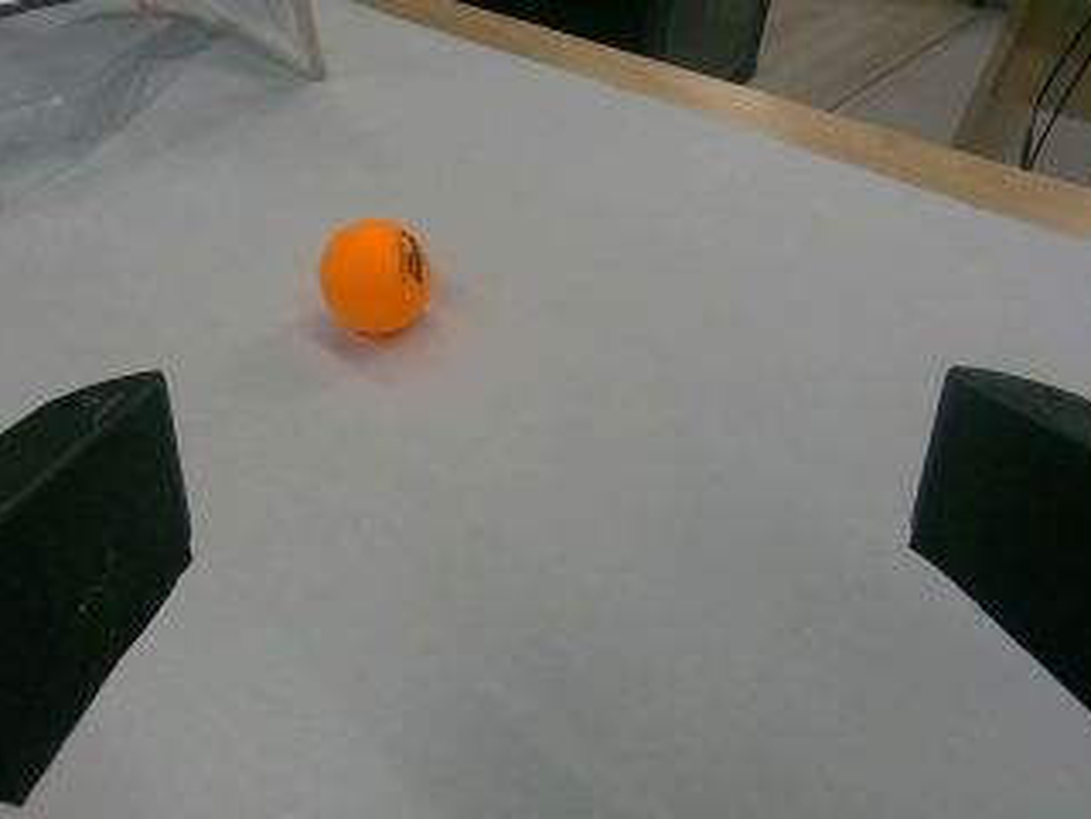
In reality, the orange ball near 373,257 is 38 mm wide.
